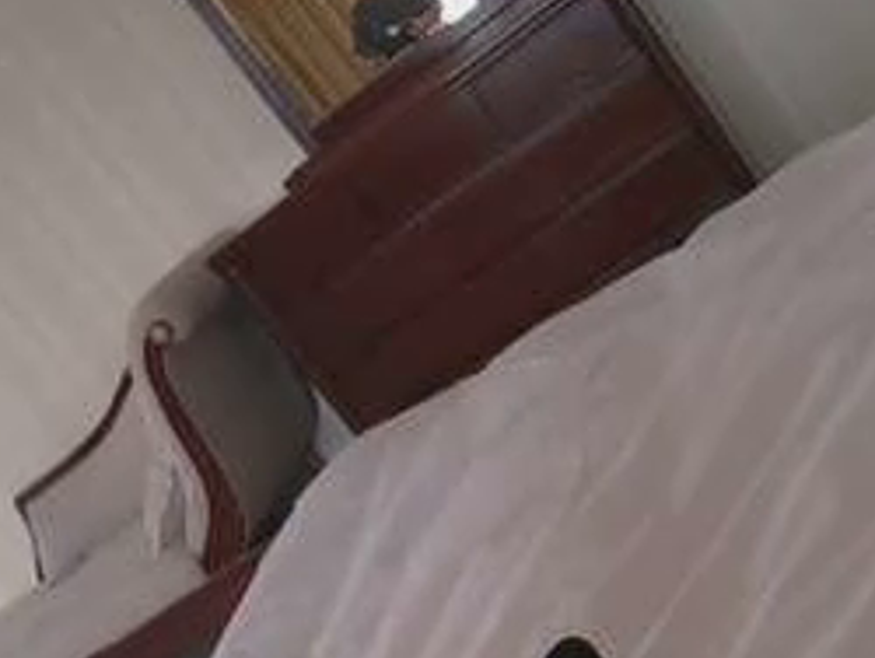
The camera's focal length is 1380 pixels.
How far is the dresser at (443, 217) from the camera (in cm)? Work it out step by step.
Physical size ≈ 113.3 cm
Edges: (275, 330), (674, 64)
Size in the image = sqrt((674 - 275)^2 + (330 - 64)^2) = 480 px
Depth = focal length * physical size / size in the image = 1380 * 113.3 / 480 = 325.7 cm
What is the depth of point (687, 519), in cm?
97.6
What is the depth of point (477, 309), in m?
3.270
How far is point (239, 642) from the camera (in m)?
1.401
